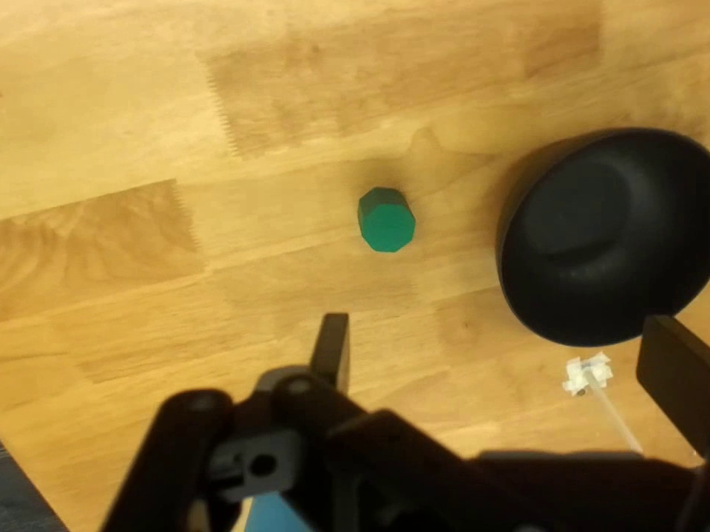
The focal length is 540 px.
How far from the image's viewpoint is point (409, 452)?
0.087 m

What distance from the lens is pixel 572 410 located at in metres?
0.530

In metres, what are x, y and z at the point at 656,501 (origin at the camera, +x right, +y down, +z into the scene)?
(0.047, 0.037, 0.082)

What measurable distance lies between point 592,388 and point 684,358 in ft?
1.396

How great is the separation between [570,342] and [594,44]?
21.9 centimetres

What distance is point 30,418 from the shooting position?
485 mm

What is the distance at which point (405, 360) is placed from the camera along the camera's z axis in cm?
48.7

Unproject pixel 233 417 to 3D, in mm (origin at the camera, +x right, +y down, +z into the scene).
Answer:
(-24, 30, 110)

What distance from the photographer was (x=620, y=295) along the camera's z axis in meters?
0.431

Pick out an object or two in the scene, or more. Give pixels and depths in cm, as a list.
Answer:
- bowl [610,247]: 44.0 cm

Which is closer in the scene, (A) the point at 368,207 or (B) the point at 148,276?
(A) the point at 368,207

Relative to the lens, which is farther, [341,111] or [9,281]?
[9,281]

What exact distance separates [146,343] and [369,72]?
28.0 centimetres

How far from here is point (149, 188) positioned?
39.9 centimetres

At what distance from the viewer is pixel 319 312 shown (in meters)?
0.457

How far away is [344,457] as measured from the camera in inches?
3.61

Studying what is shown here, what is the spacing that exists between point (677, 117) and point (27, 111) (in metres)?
0.460

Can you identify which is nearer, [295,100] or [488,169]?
[295,100]
